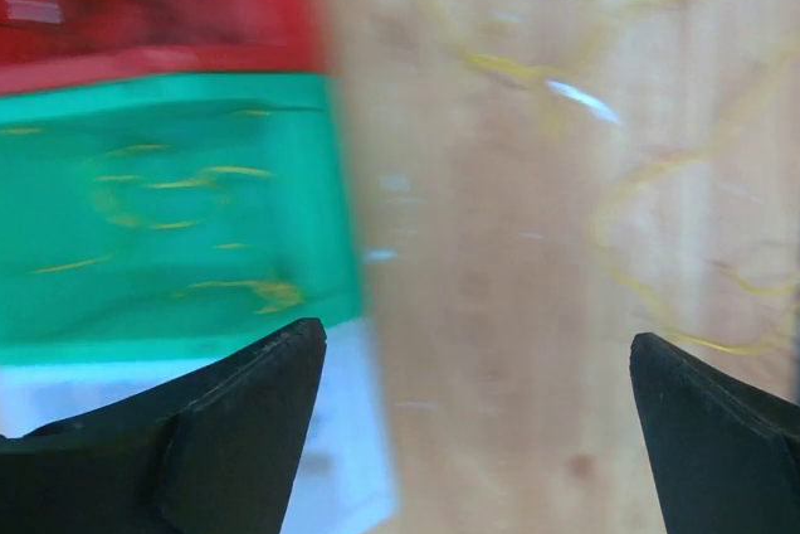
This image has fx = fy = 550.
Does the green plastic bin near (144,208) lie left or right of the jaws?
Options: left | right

left

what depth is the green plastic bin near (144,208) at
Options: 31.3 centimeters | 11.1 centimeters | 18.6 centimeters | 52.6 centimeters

31.3 centimeters

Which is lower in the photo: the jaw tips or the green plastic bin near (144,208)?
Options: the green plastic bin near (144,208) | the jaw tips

the jaw tips

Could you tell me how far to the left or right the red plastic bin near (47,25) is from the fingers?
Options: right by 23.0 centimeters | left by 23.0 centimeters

left by 23.0 centimeters

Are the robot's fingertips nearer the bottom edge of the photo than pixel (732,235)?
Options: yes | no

yes

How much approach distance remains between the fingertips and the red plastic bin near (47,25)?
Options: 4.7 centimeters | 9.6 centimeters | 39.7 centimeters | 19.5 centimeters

19.5 centimeters

